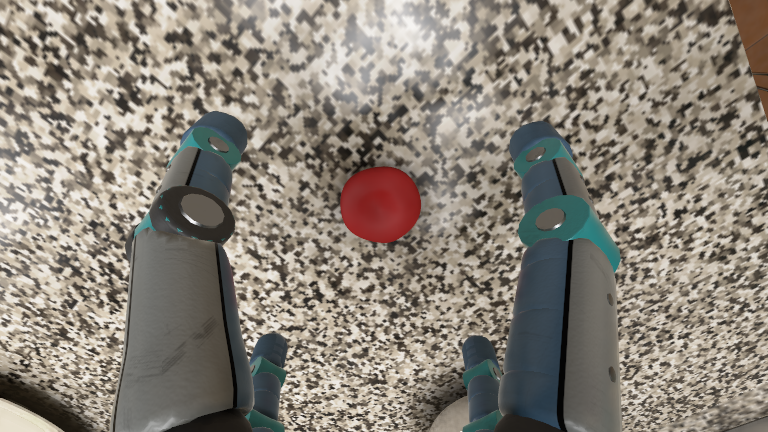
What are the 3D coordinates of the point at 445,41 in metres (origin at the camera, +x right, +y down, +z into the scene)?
(0.033, -0.094, 0.156)

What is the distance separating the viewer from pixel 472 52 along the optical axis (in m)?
0.158

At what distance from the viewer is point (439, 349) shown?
268mm

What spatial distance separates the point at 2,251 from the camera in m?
0.215

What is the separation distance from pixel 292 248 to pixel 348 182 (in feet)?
0.240

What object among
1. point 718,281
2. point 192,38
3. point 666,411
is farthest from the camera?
point 666,411

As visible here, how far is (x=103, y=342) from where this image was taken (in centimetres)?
26.0

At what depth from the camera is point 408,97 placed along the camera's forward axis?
16.8 cm

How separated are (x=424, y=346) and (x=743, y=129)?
267mm

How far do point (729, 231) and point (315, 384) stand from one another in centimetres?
36.5

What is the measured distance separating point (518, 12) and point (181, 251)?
18.2 cm

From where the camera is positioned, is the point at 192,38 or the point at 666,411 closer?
the point at 192,38

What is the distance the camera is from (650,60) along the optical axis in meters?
0.161

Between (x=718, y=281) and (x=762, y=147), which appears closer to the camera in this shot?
(x=762, y=147)

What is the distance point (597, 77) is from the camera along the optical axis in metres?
0.165

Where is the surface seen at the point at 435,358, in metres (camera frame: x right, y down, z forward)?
(0.048, 0.134, 0.273)

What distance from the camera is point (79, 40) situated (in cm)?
15.4

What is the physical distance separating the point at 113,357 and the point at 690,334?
52.7cm

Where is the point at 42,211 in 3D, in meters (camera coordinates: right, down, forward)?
(-0.235, -0.003, 0.200)

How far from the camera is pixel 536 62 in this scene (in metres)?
0.161

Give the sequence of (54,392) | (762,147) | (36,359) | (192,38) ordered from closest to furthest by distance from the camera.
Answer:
(192,38), (762,147), (36,359), (54,392)

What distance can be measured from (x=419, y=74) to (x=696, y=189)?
20.4cm

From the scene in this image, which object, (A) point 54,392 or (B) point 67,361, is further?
(A) point 54,392
